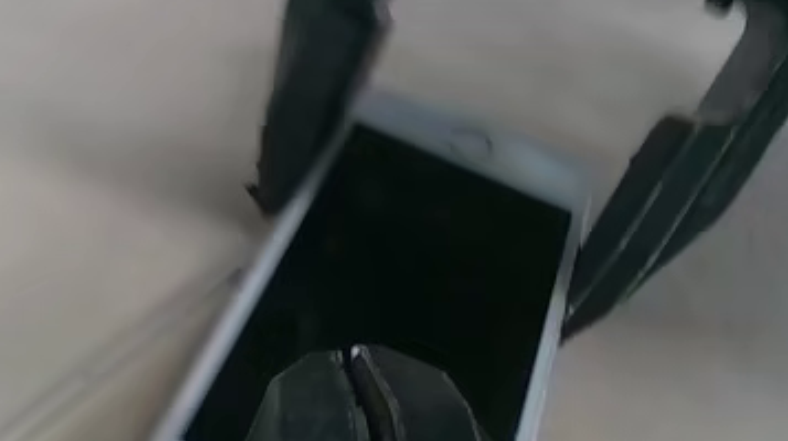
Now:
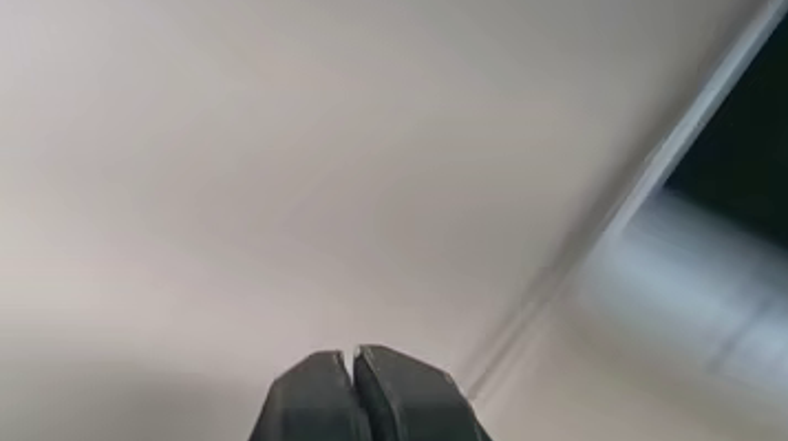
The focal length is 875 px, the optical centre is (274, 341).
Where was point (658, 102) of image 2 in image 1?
[210, 314]
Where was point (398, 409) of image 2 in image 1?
on the gripper
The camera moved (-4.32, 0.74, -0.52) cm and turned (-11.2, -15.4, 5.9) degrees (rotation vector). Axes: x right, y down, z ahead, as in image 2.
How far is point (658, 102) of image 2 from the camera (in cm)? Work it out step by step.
In image 1: (210, 314)
Lens distortion: small
Corrected for the turn = (210, 314) rotated by (11.2, 15.4, -5.9) degrees = (438, 131)
Disparity in x = 438 - 658 = -220 px
Pixels from centre = 438 - 274 = 164 px
Depth = (focal length * move right - pixels from centre * move ahead) / disparity = (875 * (-4.32) - 164 * (-0.52)) / (-220) = (-3780 - (-85.28)) / (-220) = -3694.72 / (-220) = 16.8 cm
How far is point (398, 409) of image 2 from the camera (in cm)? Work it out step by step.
In image 1: it moves with the camera, so can't triangulate
Depth by eye ≈ 7.5 cm
